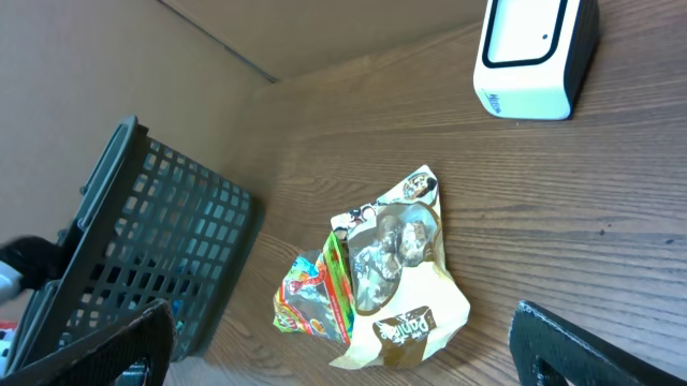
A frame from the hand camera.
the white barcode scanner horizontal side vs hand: right
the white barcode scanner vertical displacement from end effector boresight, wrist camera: 7.2 cm up
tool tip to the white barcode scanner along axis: 27.4 cm
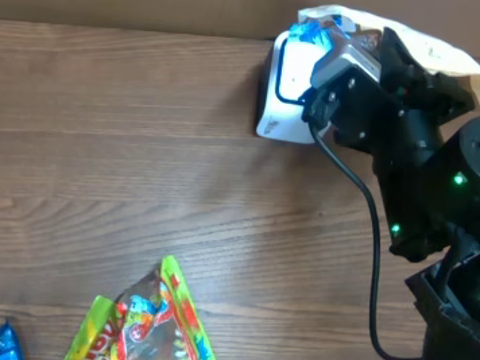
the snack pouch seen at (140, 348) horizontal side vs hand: left
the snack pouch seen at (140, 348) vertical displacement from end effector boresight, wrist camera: 28.2 cm down
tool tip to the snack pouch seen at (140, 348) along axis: 25.1 cm
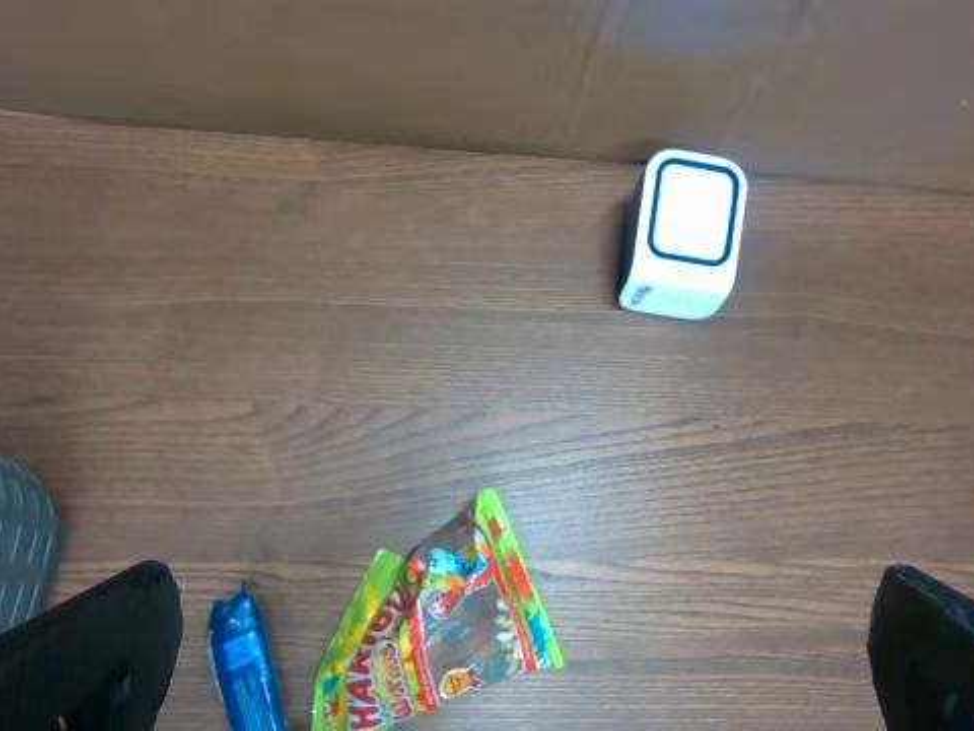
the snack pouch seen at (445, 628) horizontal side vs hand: left
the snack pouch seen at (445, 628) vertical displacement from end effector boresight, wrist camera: 28.2 cm down
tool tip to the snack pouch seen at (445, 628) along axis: 25.1 cm
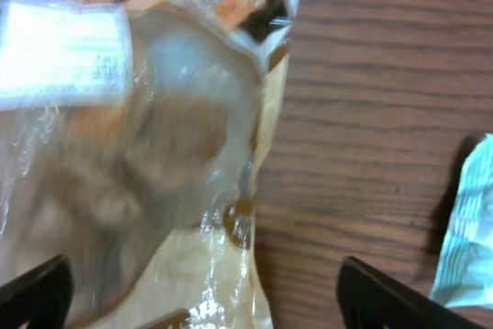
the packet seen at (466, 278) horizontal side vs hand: right
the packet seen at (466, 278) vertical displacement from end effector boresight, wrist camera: 3.8 cm down
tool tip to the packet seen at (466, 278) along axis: 3.5 cm
